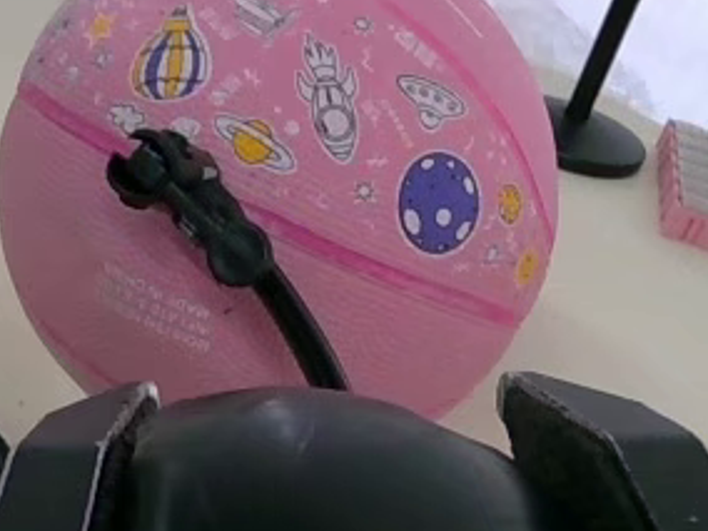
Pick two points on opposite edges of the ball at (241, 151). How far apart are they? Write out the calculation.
Actual span ≈ 14.5 cm
Opposite edges: (4, 136), (553, 172)
Span in the image = √((553 − 4)² + (172 − 136)²) = 550 px
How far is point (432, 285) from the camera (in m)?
0.241
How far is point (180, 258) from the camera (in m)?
0.225
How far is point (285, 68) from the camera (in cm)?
22.9
